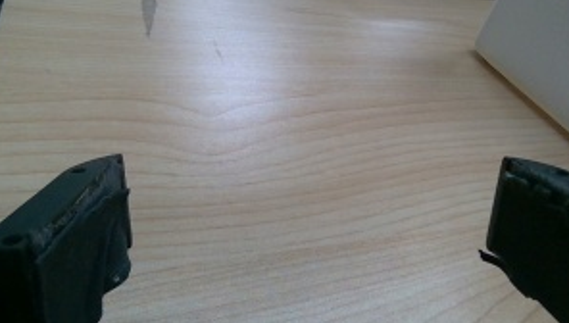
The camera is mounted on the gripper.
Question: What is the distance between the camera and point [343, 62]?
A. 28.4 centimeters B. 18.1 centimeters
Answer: A.

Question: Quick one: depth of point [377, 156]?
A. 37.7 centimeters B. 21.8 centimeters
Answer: B.

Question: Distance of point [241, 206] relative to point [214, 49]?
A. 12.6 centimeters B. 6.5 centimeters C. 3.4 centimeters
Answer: A.

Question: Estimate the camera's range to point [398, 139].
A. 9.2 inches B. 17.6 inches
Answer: A.

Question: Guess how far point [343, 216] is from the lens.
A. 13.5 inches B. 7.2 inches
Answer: B.

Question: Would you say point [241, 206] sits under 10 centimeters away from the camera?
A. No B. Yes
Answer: A.

